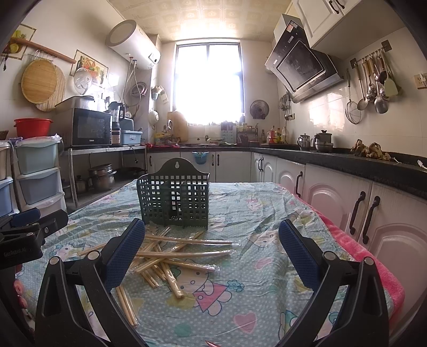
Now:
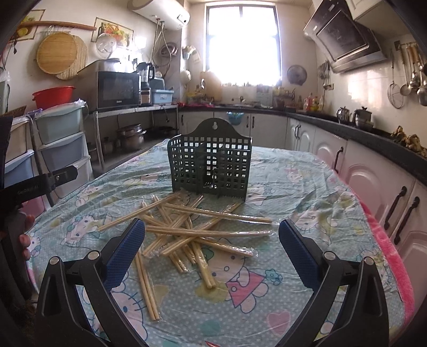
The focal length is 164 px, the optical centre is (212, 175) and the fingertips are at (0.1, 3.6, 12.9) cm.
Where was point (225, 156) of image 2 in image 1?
[187, 191]
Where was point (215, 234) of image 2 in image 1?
[182, 255]
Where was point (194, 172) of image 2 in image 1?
[161, 206]
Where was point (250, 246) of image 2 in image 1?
[213, 263]
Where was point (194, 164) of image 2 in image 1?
[160, 199]
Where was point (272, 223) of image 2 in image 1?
[232, 244]
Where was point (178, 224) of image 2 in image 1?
[149, 249]
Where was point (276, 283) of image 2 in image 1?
[238, 290]
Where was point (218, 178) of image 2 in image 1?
[182, 211]
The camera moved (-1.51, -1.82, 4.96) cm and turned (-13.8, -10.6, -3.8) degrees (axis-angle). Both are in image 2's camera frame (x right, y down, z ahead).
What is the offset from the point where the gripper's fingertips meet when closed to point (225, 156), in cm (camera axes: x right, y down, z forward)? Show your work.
Match in image 1: (187, 191)
Lens distortion: small
With the camera's turn undone = (187, 191) rotated by (13.8, 10.6, 3.8) degrees = (218, 151)
Parallax in x = 218 − 225 = -7 px, too small to triangulate
Estimated depth ≈ 32.0 cm
Right of the camera ≈ 2.7 cm
Down from the camera ≈ -3.7 cm
From the fingertips = (right, down, depth) − fingertips = (2.7, -3.7, 32.0) − (0.1, 3.6, 12.9) = (2.6, -7.3, 19.1) cm
Between the fingers? no
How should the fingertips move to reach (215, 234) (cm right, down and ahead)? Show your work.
Match in image 1: (182, 255)
Lens distortion: too large to triangulate
Estimated depth ≈ 23.0 cm
Right of the camera ≈ 0.5 cm
Down from the camera ≈ 8.7 cm
From the fingertips = (right, down, depth) − fingertips = (0.5, 8.7, 23.0) − (0.1, 3.6, 12.9) = (0.4, 5.1, 10.1) cm
Between the fingers? no
